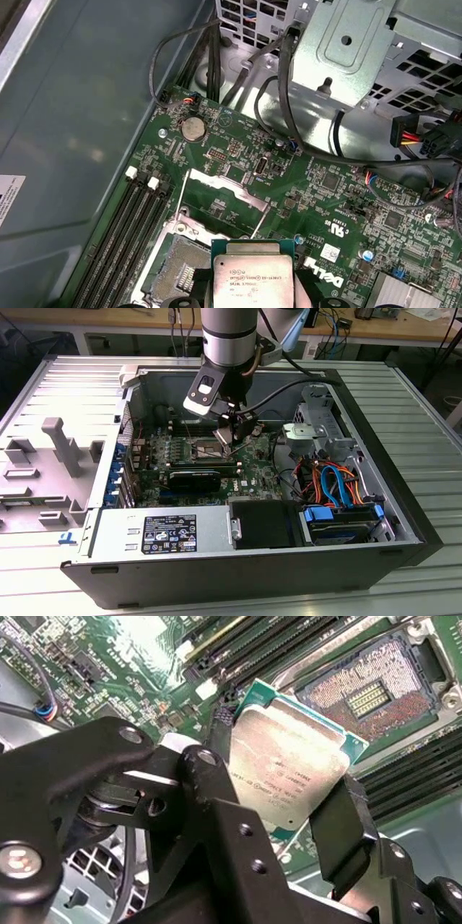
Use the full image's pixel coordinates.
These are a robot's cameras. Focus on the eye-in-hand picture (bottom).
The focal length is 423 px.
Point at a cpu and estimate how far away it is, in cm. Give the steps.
Location: (286, 762)
Edges: (231, 730), (330, 790)
Size in pixels = √((330 − 231)² + (790 − 730)²) = 116 px
True size ≈ 4.3 cm
Distance from the camera = focal length × true size ÷ size in pixels = 423 × 4.3 ÷ 116 = 15.7 cm
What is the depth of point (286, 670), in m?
0.211
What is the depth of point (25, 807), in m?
0.075
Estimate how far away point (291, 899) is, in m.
0.079
